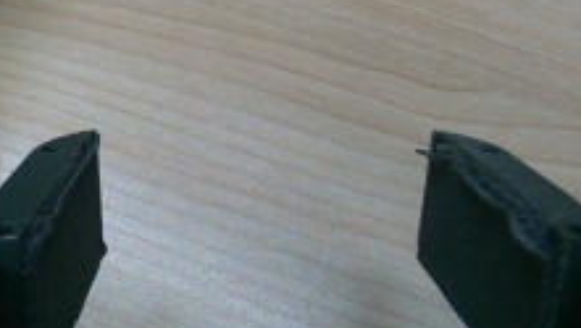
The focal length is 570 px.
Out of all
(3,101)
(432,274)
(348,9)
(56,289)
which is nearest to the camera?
(56,289)

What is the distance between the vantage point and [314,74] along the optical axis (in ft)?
0.529

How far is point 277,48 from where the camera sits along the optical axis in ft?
0.541

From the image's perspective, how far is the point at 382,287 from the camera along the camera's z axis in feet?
0.442

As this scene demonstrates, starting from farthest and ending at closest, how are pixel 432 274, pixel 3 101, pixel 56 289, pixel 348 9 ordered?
1. pixel 348 9
2. pixel 3 101
3. pixel 432 274
4. pixel 56 289

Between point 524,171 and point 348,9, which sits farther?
point 348,9

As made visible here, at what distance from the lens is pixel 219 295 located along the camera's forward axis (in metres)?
0.131

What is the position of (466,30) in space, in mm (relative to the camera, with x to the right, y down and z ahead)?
(50, -39, 170)

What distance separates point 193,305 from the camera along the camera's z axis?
0.426 ft

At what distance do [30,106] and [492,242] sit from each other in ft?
0.410

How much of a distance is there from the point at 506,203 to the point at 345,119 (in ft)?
0.253

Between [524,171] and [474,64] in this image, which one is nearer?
[524,171]

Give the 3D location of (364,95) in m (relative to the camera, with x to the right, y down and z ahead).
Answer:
(0.019, -0.019, 0.158)

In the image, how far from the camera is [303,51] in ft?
0.541

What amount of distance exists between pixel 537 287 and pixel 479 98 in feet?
0.311

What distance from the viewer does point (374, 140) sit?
152 mm

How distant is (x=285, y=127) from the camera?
15.3cm

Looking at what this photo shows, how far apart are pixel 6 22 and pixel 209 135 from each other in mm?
77

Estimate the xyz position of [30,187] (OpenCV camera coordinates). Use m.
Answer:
(-0.034, 0.003, 0.072)

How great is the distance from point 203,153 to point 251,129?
0.014 metres

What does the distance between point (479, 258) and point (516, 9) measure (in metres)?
0.114

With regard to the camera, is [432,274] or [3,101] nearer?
[432,274]

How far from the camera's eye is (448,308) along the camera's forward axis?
13.3 centimetres
